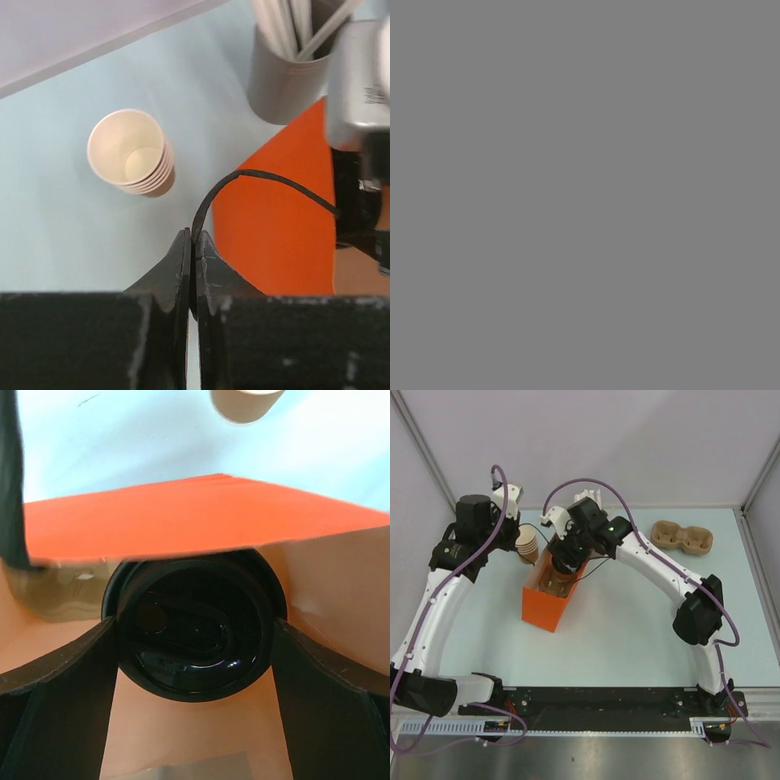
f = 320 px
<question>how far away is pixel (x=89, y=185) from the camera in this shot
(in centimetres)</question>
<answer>49.5</answer>
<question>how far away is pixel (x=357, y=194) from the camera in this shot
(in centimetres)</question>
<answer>25.8</answer>
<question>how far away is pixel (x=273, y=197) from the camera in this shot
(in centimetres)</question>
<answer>27.8</answer>
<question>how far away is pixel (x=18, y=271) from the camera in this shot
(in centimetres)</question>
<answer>47.8</answer>
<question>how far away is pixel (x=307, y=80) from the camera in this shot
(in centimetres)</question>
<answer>37.1</answer>
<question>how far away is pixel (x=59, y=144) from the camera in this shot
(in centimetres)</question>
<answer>51.7</answer>
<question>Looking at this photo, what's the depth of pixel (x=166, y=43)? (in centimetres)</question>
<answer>53.8</answer>
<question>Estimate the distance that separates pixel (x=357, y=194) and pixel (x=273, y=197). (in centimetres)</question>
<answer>6.8</answer>
